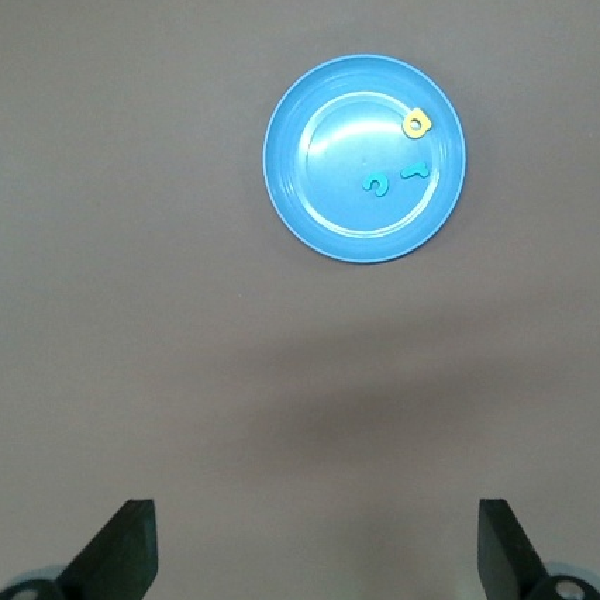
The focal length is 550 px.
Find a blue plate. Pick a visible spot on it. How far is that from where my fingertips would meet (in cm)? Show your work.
Where the fingertips would meet: at (319, 511), depth ~ 16.4 cm
Blue plate: at (364, 192), depth ~ 55.2 cm
Forward = object depth - fingertip depth = 55.2 - 16.4 = 38.8 cm
Right of the fingertips ~ 2.1 cm
Down from the fingertips ~ -17.6 cm
Straight-line distance = sqrt(forward**2 + right**2 + down**2) = sqrt(38.8**2 + 2.1**2 + (-17.6)**2) = 42.7 cm
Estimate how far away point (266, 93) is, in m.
0.54
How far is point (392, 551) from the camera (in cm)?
63.9
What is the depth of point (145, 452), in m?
0.62
